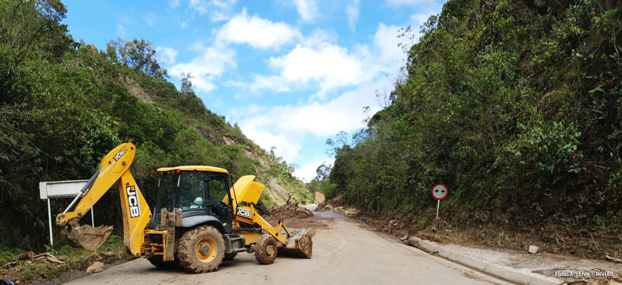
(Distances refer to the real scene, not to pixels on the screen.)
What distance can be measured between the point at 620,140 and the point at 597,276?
4.50 m

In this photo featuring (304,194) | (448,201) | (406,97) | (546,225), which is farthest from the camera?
(304,194)

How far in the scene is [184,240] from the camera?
7.66 metres

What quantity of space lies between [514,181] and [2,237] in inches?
566

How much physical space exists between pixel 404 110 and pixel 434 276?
20031mm

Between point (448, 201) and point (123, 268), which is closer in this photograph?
point (123, 268)

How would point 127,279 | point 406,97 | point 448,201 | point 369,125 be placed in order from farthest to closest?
point 369,125 → point 406,97 → point 448,201 → point 127,279

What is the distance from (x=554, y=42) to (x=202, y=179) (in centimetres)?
1258

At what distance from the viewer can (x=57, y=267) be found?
807cm

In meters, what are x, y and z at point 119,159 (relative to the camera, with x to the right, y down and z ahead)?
(-3.79, 0.34, 7.58)

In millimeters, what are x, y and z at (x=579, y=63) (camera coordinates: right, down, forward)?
(7910, -2316, 11273)

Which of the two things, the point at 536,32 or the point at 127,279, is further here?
the point at 536,32

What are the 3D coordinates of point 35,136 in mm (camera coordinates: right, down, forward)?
(-7454, -175, 10344)

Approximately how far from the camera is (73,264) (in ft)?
28.1

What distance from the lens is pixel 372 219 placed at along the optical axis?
26.8m

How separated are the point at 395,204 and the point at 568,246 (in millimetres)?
13685

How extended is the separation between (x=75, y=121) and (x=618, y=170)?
1511 cm

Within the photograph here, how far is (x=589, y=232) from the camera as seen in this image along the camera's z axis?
9156 mm

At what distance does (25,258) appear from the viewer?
29.1 ft

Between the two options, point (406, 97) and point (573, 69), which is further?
point (406, 97)

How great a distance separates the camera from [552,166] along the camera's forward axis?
10.0 meters

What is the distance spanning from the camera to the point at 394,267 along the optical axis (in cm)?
887

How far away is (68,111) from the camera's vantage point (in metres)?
11.4
